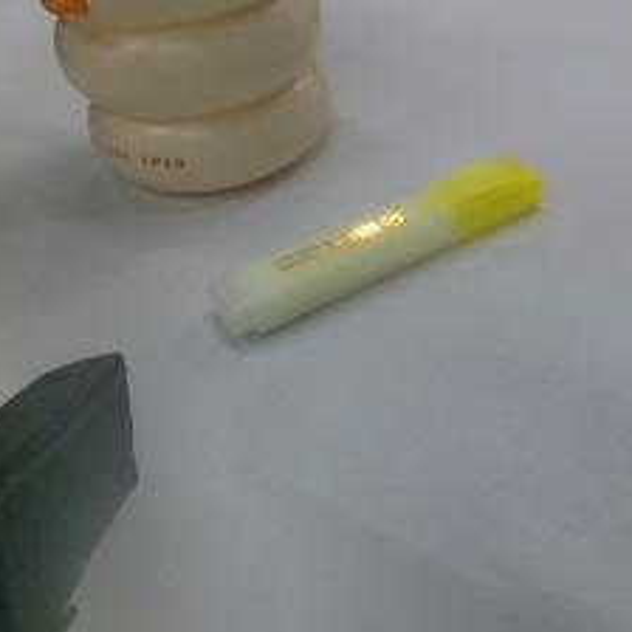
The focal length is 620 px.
<question>How broad is the highlighter (cm)?</question>
<answer>2.0 cm.</answer>
<question>What's the camera's distance to the highlighter (cm)?</question>
<answer>18.5 cm.</answer>
<question>What is the maximum extent of the highlighter (cm)?</question>
<answer>12.0 cm.</answer>
